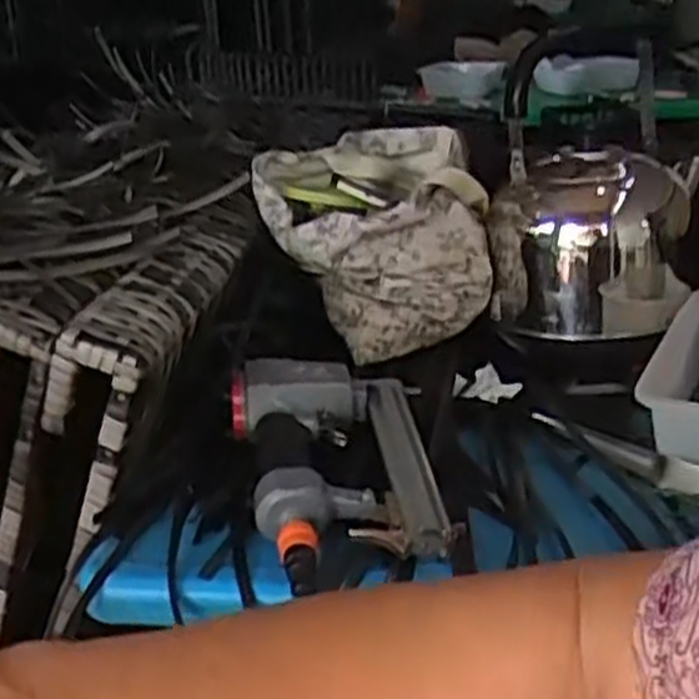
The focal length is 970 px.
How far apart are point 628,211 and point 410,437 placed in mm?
318

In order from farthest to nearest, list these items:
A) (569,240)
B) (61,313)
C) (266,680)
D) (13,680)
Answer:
1. (569,240)
2. (61,313)
3. (266,680)
4. (13,680)

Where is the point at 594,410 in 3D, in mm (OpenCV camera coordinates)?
(213, 53, 840)

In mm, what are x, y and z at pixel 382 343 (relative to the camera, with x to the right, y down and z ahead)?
(31, -5, 925)

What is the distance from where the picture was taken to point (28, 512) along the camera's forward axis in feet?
2.52

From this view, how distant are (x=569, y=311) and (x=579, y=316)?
0.76 inches

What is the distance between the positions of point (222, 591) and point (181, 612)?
0.104 ft

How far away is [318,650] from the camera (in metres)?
0.33

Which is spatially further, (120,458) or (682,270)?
(682,270)

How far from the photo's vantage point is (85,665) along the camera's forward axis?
300 mm

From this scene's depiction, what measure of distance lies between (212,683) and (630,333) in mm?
687

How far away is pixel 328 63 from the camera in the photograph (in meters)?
2.54

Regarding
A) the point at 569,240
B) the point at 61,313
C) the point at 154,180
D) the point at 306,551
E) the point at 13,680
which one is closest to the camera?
the point at 13,680

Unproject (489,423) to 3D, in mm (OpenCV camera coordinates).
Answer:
(123, 65, 850)

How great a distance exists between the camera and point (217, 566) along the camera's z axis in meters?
0.69

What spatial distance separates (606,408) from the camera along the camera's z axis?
84.2 cm

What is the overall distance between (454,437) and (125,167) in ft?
1.57

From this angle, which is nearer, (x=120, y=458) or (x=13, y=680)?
(x=13, y=680)

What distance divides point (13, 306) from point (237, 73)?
88.16 inches

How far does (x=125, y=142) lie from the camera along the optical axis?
1.03 meters

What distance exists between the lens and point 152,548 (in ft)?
2.32

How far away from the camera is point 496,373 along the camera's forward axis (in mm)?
878
